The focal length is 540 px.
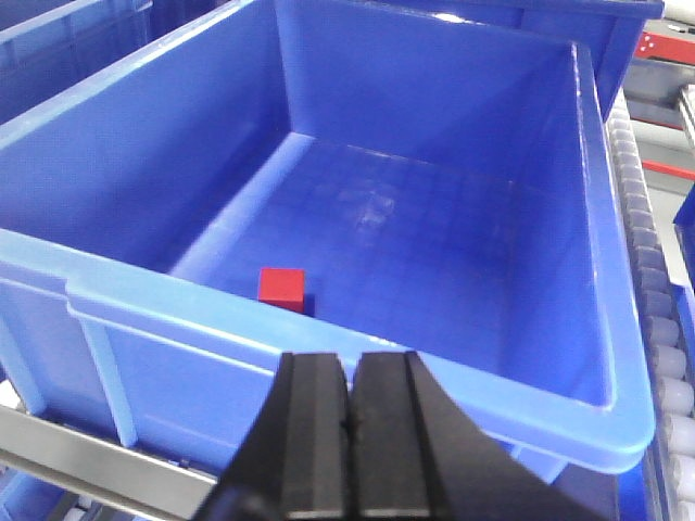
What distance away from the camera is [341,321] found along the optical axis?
454mm

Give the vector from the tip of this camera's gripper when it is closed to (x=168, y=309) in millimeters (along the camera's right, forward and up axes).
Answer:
(-73, 102, 3)

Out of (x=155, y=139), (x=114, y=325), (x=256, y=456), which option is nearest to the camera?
(x=256, y=456)

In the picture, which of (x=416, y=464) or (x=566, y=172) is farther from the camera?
(x=566, y=172)

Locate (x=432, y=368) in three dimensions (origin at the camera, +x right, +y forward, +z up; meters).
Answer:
(0.034, 0.210, -0.049)

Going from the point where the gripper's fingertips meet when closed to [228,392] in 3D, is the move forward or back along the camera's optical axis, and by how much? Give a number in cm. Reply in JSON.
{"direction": "forward", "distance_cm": 13.8}

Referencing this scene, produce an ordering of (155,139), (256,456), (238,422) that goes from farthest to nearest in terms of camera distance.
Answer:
(155,139) > (238,422) > (256,456)

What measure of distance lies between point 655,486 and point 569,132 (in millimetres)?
276

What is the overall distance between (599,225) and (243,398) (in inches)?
8.33

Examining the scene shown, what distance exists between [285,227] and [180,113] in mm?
148

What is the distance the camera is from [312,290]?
479mm

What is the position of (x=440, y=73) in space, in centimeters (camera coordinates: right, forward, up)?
(10.4, 59.8, 18.9)

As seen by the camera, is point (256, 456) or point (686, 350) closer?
point (256, 456)

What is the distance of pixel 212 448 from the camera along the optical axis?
30.9 cm

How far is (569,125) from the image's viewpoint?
438 mm

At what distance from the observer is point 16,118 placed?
0.326 m

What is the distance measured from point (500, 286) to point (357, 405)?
0.434 metres

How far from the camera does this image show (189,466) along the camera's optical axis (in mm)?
332

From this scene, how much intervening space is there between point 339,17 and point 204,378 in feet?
1.522

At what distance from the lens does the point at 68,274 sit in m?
0.234

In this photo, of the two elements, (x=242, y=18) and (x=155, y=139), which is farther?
(x=242, y=18)

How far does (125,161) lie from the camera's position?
16.25 inches

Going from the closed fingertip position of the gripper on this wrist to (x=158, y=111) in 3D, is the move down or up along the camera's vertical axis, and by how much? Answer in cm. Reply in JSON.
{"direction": "up", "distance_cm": 13.7}

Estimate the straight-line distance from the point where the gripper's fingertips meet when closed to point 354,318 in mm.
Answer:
339

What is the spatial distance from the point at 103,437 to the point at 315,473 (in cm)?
31.9

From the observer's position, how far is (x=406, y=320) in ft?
1.517

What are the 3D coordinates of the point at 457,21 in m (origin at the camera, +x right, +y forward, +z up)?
(0.116, 0.565, 0.233)
